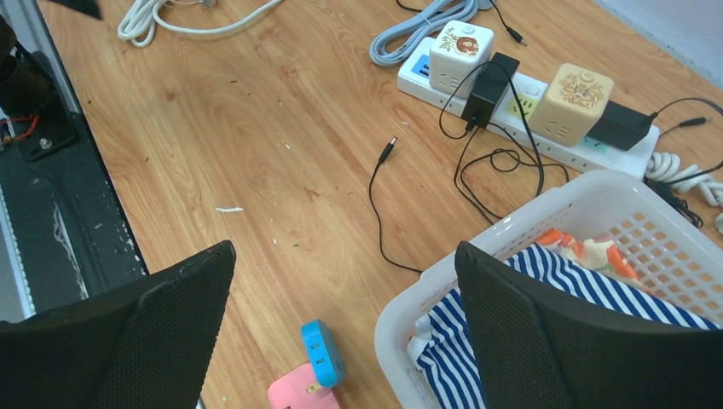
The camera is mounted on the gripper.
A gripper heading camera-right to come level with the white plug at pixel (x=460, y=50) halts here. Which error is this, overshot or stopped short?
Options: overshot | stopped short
stopped short
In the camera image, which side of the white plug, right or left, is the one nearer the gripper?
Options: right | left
left
